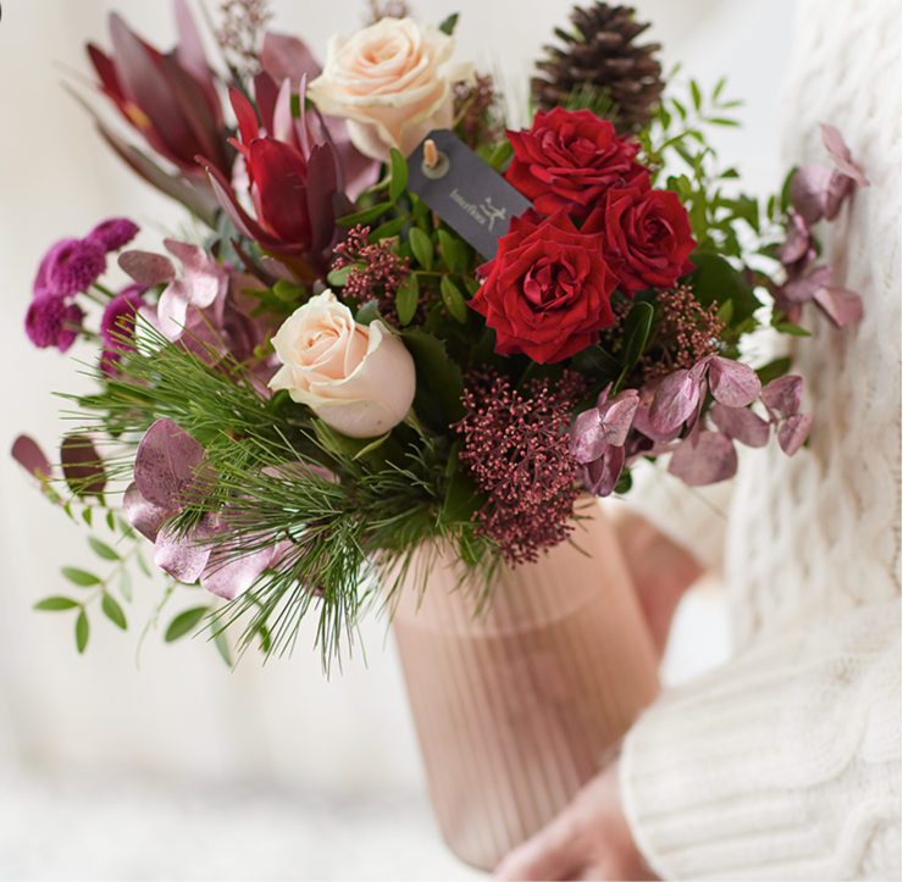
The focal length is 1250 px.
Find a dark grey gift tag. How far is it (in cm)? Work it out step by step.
Location: (465, 192)
Edge pixels: (419, 145), (505, 232)
Apparent span = sqrt((505 - 419)^2 + (232 - 145)^2) = 122 px
Actual span: about 6.1 cm
Depth = focal length * actual span / apparent span = 1250 * 6.1 / 122 = 62.5 cm
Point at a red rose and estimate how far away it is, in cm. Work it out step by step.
Location: (546, 289)
Edge pixels: (535, 360), (558, 211)
Apparent span = sqrt((558 - 535)^2 + (360 - 211)^2) = 151 px
Actual span: about 6.8 cm
Depth = focal length * actual span / apparent span = 1250 * 6.8 / 151 = 56.3 cm
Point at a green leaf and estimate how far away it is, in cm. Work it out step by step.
Location: (435, 378)
Edge pixels: (419, 328), (449, 423)
Apparent span = sqrt((449 - 419)^2 + (423 - 328)^2) = 100 px
Actual span: about 4.9 cm
Depth = focal length * actual span / apparent span = 1250 * 4.9 / 100 = 61.2 cm
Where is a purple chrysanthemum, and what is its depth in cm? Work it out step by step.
Location: (120, 326)
Edge pixels: (105, 372), (132, 284)
Apparent span = sqrt((132 - 105)^2 + (372 - 284)^2) = 92 px
Actual span: about 4.9 cm
Depth = focal length * actual span / apparent span = 1250 * 4.9 / 92 = 66.6 cm
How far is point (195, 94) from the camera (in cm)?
70.7
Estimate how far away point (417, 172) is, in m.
0.634
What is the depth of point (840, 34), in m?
0.679
